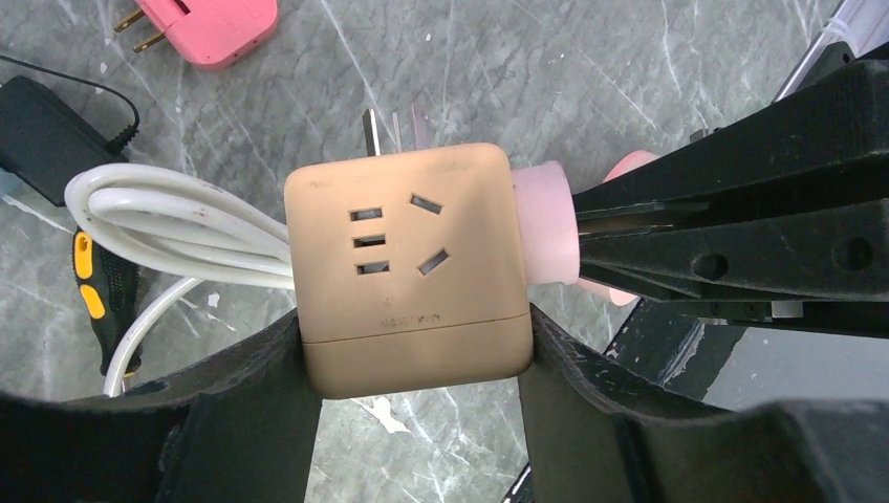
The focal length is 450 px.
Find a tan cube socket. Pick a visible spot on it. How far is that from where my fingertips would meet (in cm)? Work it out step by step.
Where the fingertips would meet: pixel (424, 307), depth ≈ 14.9 cm
Tan cube socket: pixel (403, 220), depth ≈ 10.7 cm
Forward = object depth − fingertip depth = 10.7 − 14.9 = -4.2 cm
Right of the fingertips ≈ -0.3 cm
Down from the fingertips ≈ -2.5 cm
Distance = √(forward² + right² + down²) = √((-4.2)² + (-0.3)² + (-2.5)²) = 4.9 cm
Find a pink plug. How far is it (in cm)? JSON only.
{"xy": [544, 206], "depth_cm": 11.8}
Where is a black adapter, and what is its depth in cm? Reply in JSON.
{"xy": [53, 146], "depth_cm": 20.3}
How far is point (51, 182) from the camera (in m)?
0.20
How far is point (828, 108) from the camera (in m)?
0.10
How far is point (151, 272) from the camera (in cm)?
24.5
